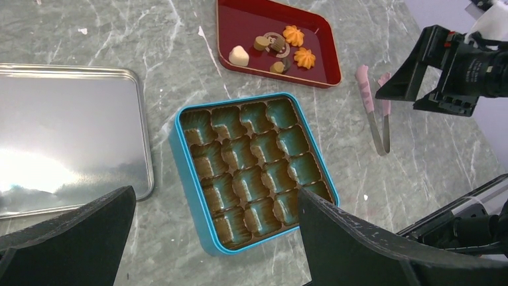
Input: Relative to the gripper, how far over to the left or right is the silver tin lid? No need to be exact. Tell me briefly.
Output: 8 in left, roughly.
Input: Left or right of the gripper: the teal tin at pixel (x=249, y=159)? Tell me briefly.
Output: Confirmed: right.
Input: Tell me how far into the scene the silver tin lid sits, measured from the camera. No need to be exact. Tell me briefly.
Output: 13 in.
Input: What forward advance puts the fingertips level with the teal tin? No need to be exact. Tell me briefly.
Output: I'd say 7 in.
